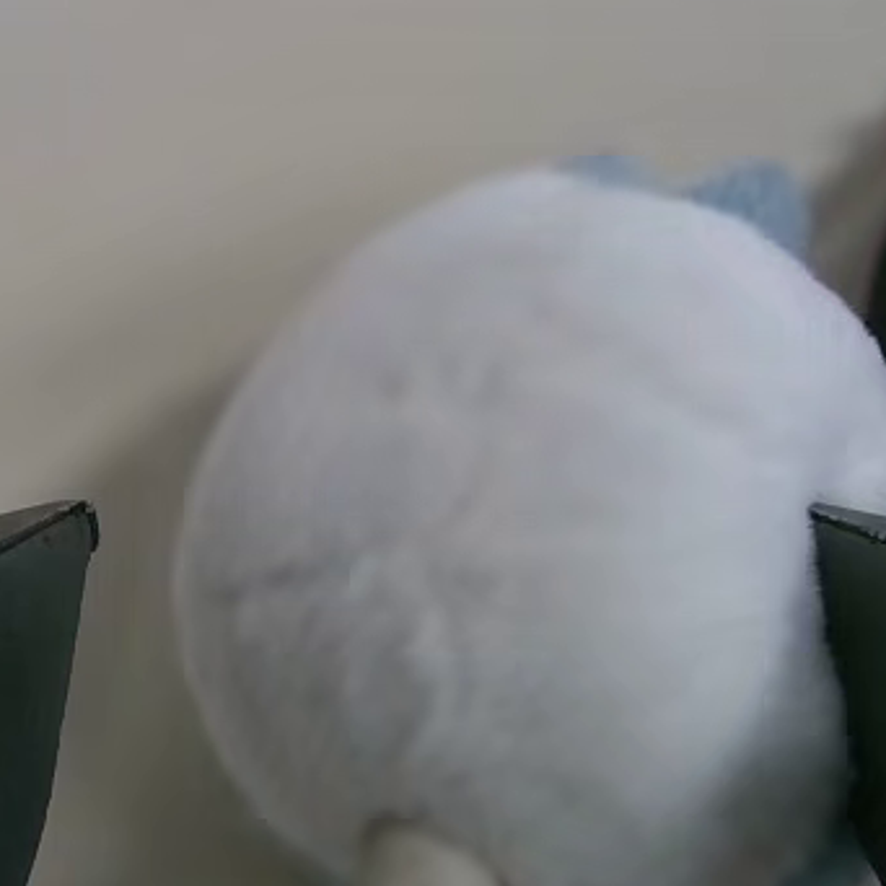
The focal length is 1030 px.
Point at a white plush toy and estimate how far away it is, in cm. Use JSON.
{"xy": [542, 602], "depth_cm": 7.9}
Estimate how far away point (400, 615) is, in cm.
8.1
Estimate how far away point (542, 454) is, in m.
0.083
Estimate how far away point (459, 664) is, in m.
0.079
